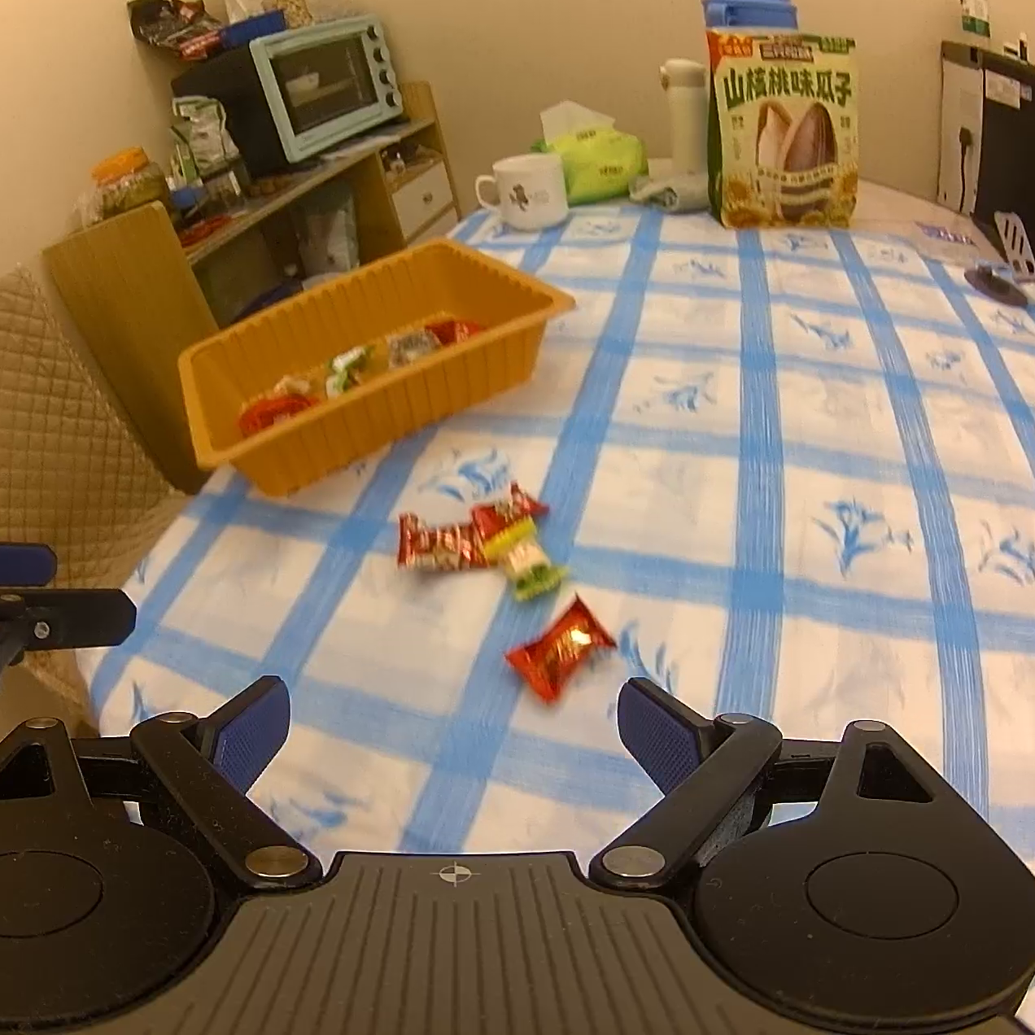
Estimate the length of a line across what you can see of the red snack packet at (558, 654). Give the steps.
Actual span ≈ 4.4 cm
Edge pixels: (525, 681), (598, 622)
Apparent span = √((598 − 525)² + (681 − 622)²) = 94 px
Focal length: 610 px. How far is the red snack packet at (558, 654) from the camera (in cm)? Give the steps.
Depth = focal length × actual span ÷ apparent span = 610 × 4.4 ÷ 94 = 28.6 cm
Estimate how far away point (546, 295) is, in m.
0.41
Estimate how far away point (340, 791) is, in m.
0.26
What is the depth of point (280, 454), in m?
0.38
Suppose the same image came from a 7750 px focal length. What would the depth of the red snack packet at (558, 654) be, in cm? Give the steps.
Depth = focal length × actual span ÷ apparent span = 7750 × 4.4 ÷ 94 = 362.8 cm
